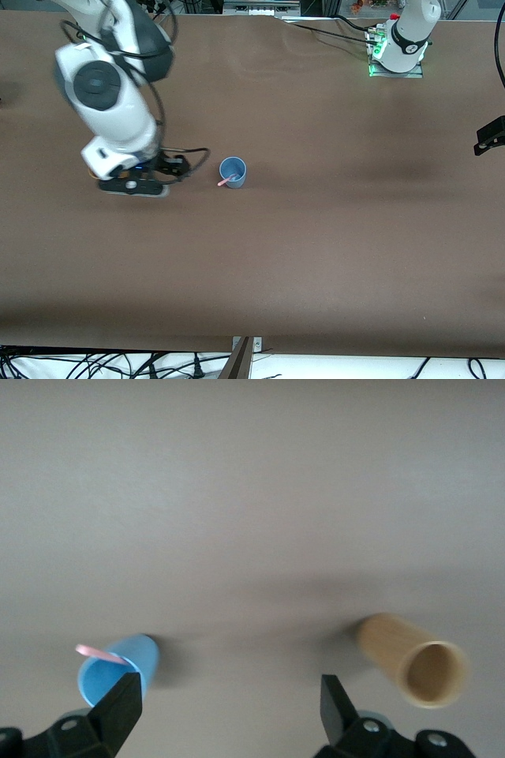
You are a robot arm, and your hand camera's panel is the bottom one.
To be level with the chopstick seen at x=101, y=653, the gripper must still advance 0.187 meters.
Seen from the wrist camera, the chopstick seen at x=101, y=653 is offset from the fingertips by 0.166 meters to the left.
